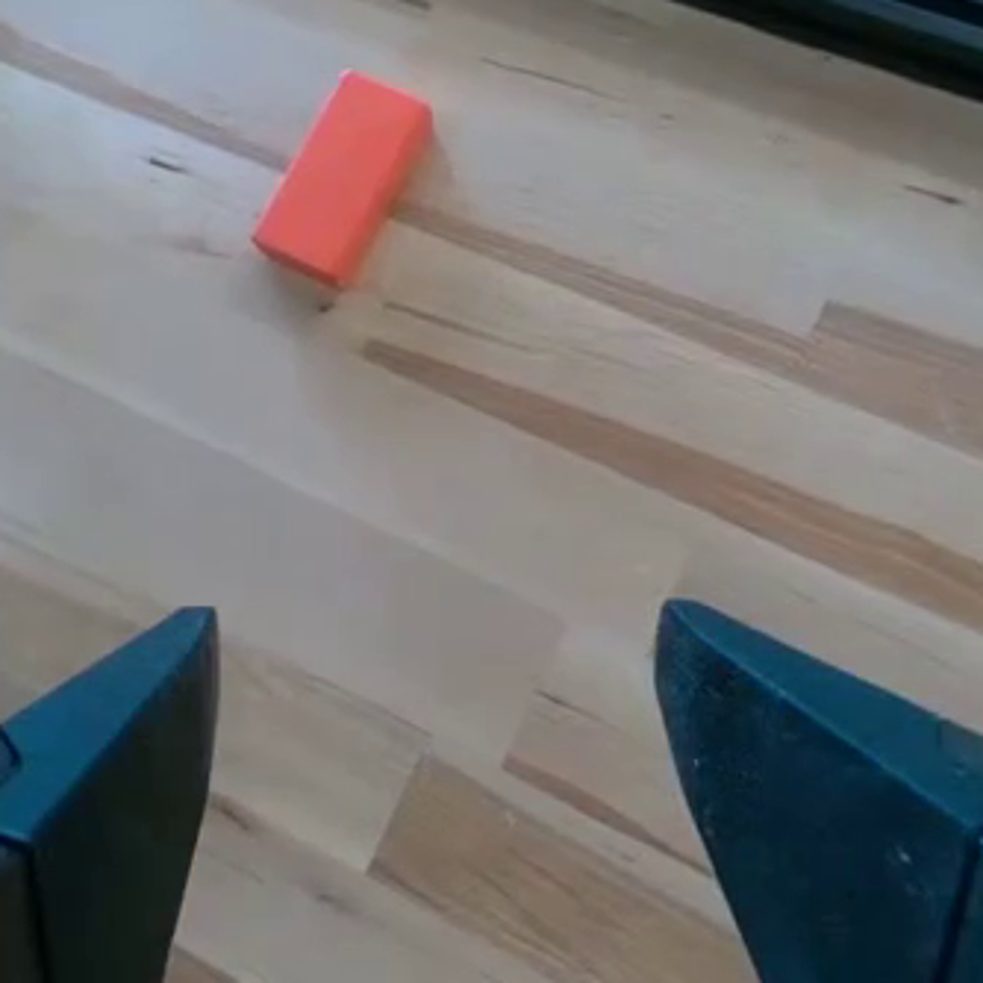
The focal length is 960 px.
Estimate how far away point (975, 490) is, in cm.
26.0
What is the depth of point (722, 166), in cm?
28.4
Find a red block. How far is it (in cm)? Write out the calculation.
Position in the image: (369, 139)
Opposite edges: (296, 270), (394, 89)
Span in the image = √((394 - 296)² + (270 - 89)²) = 206 px
Real span ≈ 6.3 cm
Depth = focal length · real span / span in the image = 960 · 6.3 / 206 = 29.4 cm
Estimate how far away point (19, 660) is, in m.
0.298
